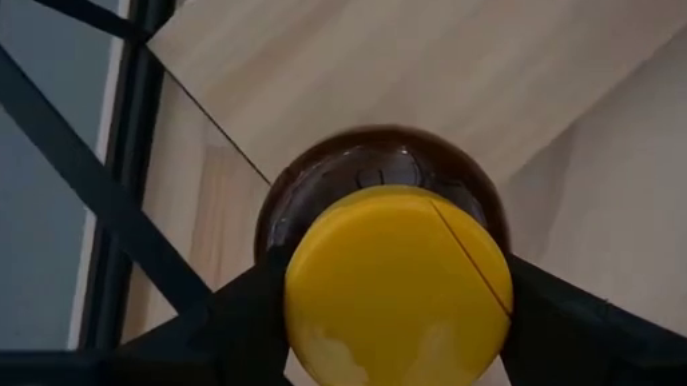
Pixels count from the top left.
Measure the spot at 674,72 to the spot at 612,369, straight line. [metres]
Roughly 0.269 metres in a straight line.
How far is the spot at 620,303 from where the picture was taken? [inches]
Roughly 10.4 inches.
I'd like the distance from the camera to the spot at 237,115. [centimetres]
Approximately 24.5 centimetres.
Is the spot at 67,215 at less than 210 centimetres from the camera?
Yes
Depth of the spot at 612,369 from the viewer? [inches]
2.4 inches from the camera.
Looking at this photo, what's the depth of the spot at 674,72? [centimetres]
About 25.3 centimetres from the camera.
